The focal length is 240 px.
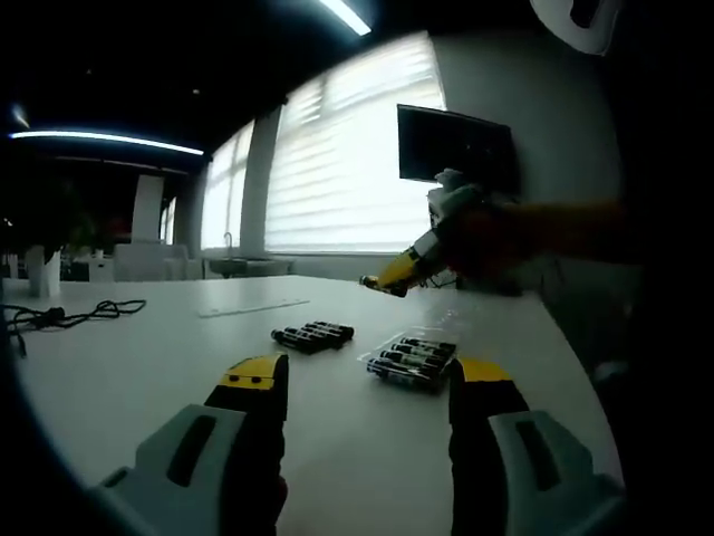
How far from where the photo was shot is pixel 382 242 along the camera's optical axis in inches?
62.80

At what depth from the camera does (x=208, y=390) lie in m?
0.181

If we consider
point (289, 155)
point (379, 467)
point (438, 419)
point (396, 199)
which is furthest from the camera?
point (289, 155)

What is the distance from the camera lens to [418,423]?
6.28 inches

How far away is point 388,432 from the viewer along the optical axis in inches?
5.94

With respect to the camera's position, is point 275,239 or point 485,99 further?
point 275,239

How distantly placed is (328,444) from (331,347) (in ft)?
0.688

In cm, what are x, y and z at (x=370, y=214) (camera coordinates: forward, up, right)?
(163.1, 35.5, 3.8)

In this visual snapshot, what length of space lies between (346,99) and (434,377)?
7.132 ft

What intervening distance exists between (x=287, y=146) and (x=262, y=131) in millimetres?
729

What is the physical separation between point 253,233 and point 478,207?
2.600 metres

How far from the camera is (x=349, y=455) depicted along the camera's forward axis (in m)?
0.125

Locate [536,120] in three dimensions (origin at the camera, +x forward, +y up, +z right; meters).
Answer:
(0.960, 0.897, 1.052)

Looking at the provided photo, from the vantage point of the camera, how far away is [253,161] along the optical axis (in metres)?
2.502

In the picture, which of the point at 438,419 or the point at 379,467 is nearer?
the point at 379,467

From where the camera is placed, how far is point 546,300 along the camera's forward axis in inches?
39.83

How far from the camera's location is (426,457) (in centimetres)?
11.8
